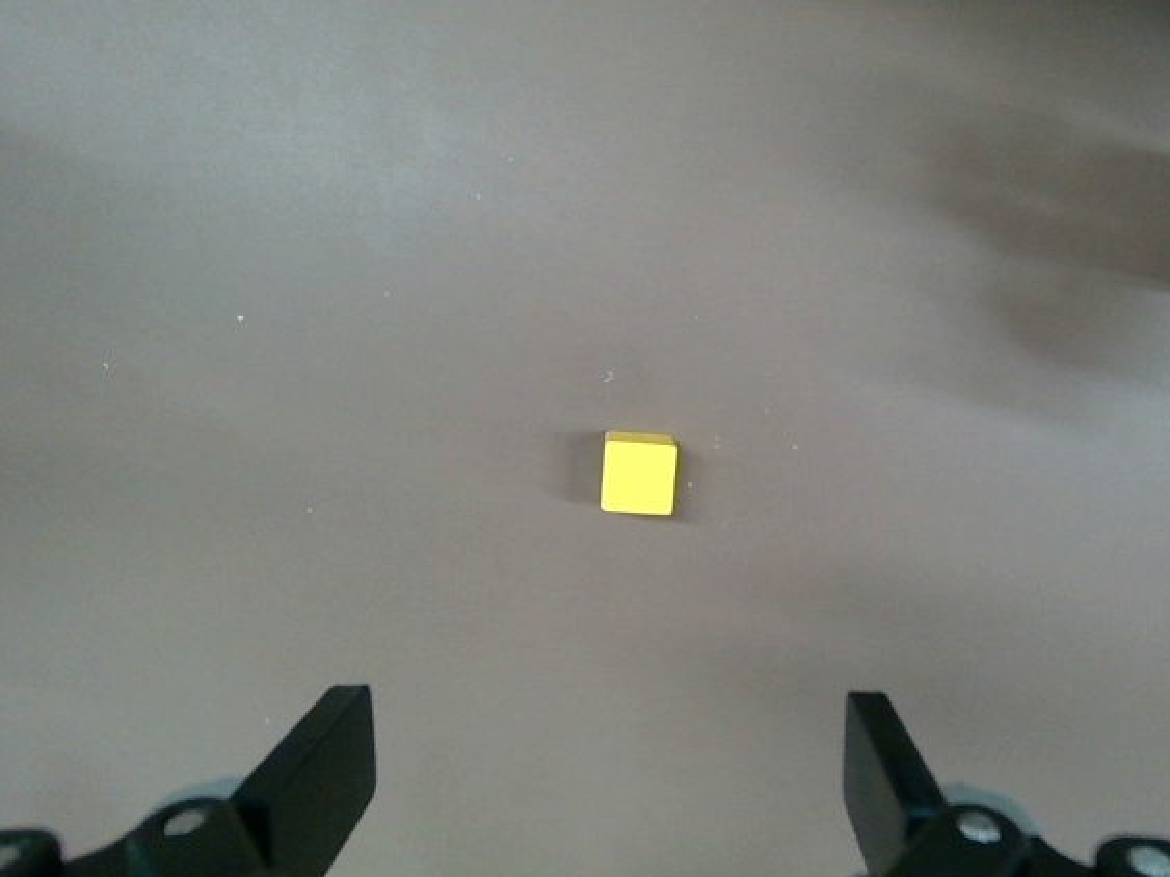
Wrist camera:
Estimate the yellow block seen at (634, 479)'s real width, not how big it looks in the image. 5.0 centimetres
